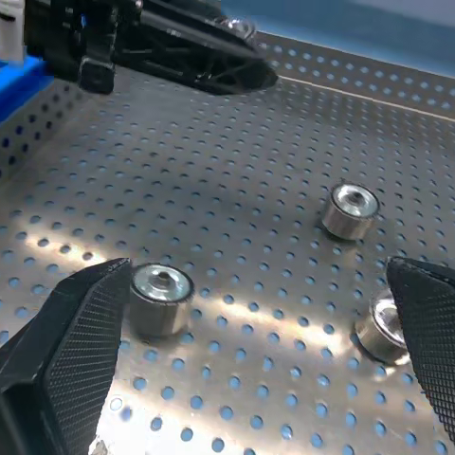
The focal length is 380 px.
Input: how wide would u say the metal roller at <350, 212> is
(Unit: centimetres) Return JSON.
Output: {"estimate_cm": 3.6}
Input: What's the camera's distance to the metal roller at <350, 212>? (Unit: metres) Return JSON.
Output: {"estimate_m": 0.268}
